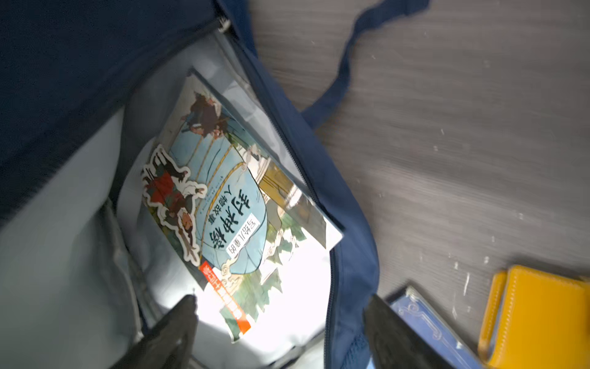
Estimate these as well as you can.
In a selfie-style mirrored version of this photo, is the blue book at x=424, y=326 on the right side?
=> no
From the camera's view, a person staring at the blue book at x=424, y=326 hears 'look at the illustrated book at x=230, y=204'. Which way do they turn, left or right?
=> left
